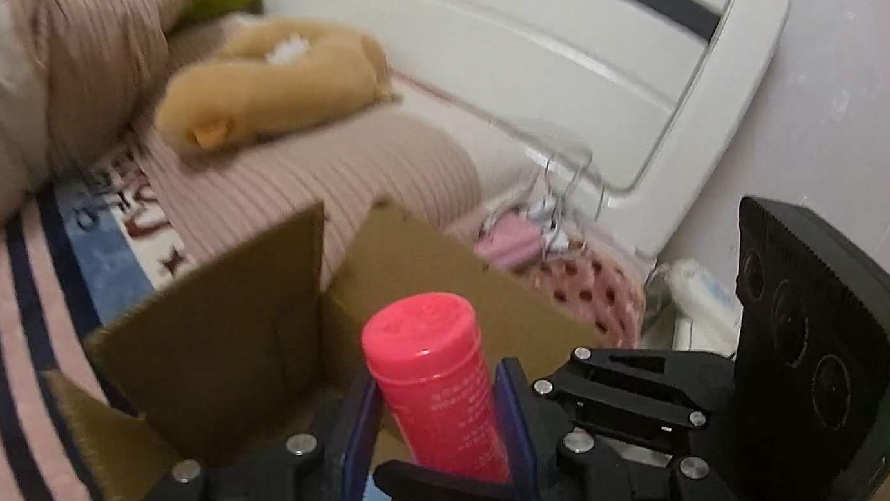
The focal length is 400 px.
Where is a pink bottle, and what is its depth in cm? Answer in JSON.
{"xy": [421, 346], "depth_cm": 9.3}
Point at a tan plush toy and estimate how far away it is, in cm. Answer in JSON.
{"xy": [234, 98], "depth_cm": 34.2}
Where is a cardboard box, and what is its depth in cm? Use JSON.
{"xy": [231, 358], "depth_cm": 18.6}
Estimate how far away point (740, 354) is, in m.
0.108
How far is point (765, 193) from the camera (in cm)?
47.5
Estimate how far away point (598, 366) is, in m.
0.149
